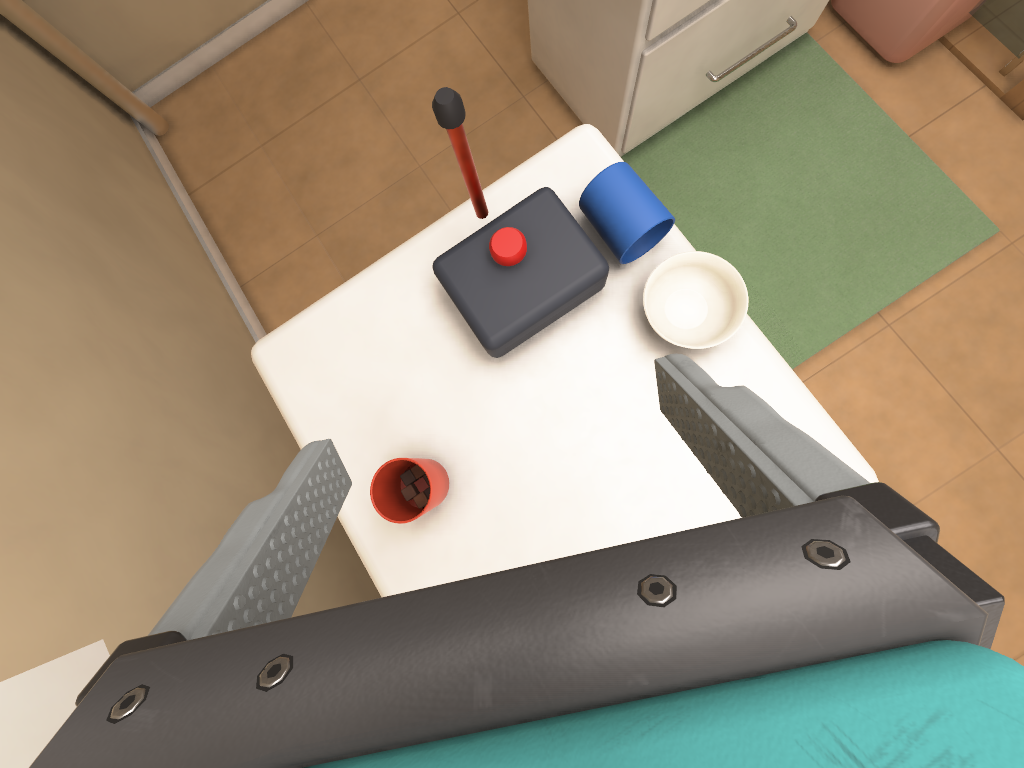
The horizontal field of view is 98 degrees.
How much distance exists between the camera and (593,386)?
1.857 feet

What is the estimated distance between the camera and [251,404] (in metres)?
1.24

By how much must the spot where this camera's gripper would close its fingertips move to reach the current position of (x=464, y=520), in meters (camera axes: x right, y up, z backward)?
(-0.054, -0.158, -0.406)

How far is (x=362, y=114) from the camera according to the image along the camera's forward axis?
1656 millimetres

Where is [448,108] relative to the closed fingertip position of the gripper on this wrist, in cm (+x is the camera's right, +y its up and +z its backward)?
(-4.7, 23.9, -21.0)

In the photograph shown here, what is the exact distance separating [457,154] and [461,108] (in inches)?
2.18

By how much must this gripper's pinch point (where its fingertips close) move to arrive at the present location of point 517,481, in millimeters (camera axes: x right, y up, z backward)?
(12, -109, -407)

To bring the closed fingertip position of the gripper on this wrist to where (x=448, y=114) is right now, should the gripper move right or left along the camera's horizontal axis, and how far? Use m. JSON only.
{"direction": "left", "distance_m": 0.047}

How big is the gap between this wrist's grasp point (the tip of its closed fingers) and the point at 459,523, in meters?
0.44

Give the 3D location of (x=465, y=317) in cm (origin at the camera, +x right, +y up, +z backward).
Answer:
(-5.6, 8.0, -53.0)

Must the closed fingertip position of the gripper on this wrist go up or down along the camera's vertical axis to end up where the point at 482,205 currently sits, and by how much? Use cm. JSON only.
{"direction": "up", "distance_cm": 22.0}

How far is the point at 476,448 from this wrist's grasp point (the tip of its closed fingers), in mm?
425

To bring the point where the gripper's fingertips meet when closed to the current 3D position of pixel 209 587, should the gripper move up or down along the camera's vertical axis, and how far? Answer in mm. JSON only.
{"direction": "down", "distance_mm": 30}

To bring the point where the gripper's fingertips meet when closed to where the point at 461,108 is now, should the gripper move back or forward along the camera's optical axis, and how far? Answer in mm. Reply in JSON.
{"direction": "forward", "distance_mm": 217}

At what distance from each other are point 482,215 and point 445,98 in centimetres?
17.5

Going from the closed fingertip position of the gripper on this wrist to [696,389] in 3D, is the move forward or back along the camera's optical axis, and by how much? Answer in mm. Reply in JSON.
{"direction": "back", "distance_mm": 31}

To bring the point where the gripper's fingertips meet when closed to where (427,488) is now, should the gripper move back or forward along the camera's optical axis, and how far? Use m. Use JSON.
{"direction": "forward", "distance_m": 0.392}

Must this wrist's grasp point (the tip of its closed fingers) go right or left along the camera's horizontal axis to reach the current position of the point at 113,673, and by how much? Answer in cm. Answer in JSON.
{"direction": "left", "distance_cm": 5.2}

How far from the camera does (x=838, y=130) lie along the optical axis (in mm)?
1443
